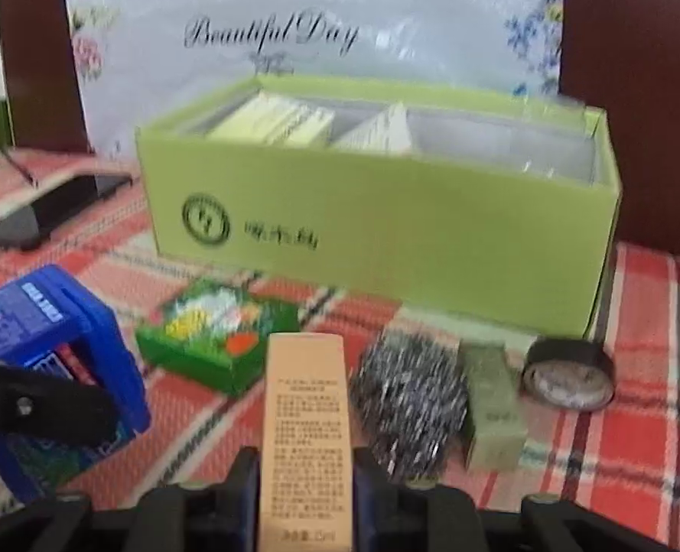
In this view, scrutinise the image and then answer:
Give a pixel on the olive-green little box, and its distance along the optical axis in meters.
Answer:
[489, 412], 0.221 meters

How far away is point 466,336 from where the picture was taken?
0.974 ft

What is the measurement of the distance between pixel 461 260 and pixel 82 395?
0.21 m

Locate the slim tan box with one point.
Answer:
(307, 430)

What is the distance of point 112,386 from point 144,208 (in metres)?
0.30

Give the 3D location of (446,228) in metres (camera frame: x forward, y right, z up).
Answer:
(0.284, 0.054, 0.024)

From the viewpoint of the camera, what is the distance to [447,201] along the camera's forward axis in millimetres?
276

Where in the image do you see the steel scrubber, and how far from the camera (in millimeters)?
(408, 397), 221 millimeters

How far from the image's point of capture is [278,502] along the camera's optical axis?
0.11m

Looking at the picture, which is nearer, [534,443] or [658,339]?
[534,443]

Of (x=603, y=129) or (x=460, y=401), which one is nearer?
(x=460, y=401)

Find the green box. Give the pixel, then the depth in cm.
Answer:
[377,209], 29.4 cm

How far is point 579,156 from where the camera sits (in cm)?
37.8

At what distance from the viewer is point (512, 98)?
0.38 meters

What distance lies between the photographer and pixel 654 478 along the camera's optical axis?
20.9cm

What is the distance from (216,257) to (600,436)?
0.805ft

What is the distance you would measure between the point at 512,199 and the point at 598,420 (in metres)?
0.11

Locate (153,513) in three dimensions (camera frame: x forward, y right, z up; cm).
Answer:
(8.0, -2.9, -3.7)

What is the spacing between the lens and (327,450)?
0.12 metres

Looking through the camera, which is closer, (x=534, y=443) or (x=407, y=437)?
(x=407, y=437)

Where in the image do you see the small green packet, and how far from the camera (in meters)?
(217,335), 0.265 meters

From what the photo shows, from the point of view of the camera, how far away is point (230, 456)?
8.84 inches
